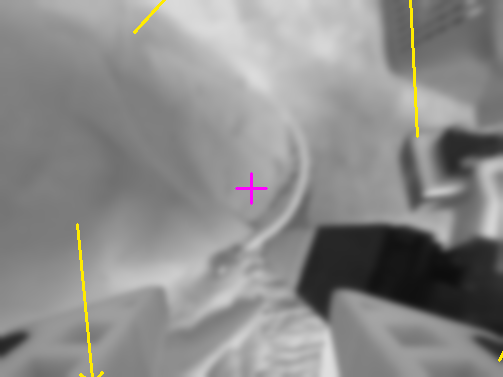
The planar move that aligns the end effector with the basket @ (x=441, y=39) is 0.177 m right and 0.074 m up.
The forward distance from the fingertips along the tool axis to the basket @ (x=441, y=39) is 0.247 m.
